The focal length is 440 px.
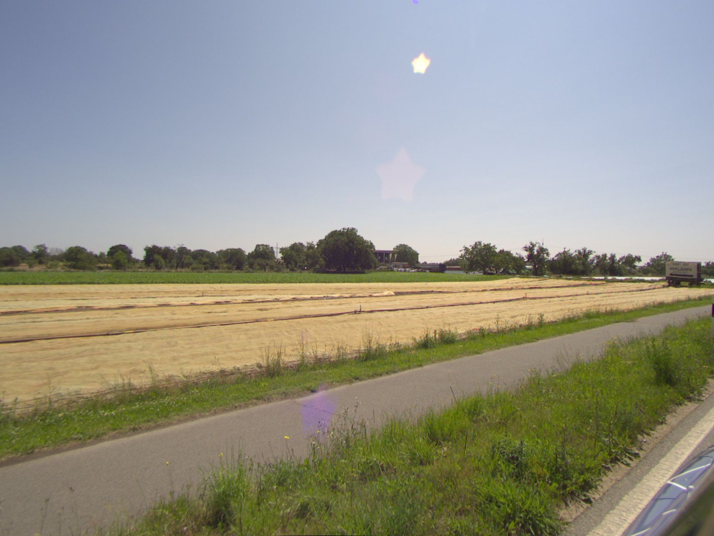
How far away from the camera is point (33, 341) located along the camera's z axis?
12.8m

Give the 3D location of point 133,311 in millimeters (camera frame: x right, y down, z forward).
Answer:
(-11365, 2152, 21765)

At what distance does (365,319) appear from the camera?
19.5 metres

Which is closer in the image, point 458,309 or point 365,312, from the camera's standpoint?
point 365,312

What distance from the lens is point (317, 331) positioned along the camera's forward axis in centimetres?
1641

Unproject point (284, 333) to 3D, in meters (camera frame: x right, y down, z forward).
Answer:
(-2.55, 2.21, 15.44)

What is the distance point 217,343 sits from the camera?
12.9 meters

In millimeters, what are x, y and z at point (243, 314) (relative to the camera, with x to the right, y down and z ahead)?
(-5606, 2215, 21525)

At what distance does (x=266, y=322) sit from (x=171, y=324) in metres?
3.80

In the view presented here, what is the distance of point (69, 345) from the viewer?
12.5m

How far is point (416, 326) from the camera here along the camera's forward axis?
17.1 metres

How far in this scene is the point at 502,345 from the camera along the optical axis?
11877 millimetres

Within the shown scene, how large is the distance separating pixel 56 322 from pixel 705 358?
20.0 m

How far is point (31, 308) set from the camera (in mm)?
22508

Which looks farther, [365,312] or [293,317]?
[365,312]

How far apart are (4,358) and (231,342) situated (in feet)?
18.2

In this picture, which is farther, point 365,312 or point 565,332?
point 365,312

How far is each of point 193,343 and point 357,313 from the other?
10.5m

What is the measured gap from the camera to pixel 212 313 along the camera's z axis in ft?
70.5

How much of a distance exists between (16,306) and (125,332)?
14.9m

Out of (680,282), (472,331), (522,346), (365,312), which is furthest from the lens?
(680,282)

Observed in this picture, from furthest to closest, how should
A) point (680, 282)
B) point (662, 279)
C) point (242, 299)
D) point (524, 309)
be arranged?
point (662, 279) > point (680, 282) > point (242, 299) > point (524, 309)

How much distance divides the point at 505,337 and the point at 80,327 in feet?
49.9
